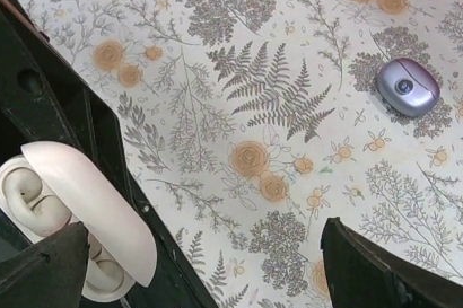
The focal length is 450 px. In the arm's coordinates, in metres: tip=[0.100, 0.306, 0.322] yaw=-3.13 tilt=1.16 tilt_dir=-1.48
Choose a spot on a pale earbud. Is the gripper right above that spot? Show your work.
Pale earbud: at (45, 216)
Spot straight below the gripper: (262, 280)
Error right in the picture ≈ -0.062 m
Error up in the picture ≈ 0.008 m
Picture right, in the arm's axes = (cos(yaw), sin(yaw)) = (cos(-3.13), sin(-3.13)) = (-1.000, -0.012)
Picture up, in the arm's axes = (-sin(yaw), cos(yaw)) = (0.012, -1.000)
Move = error right × picture right + error up × picture up = -0.062 × (-1.000, -0.012) + 0.008 × (0.012, -1.000) = (0.062, -0.007) m
New position = tip + move = (0.100, 0.306) + (0.062, -0.007) = (0.162, 0.299) m
Length of the move = √(0.062² + (-0.007)²) = 0.062 m
Lined up (within 0.02 m)? 0.062 ≥ 0.02, so no
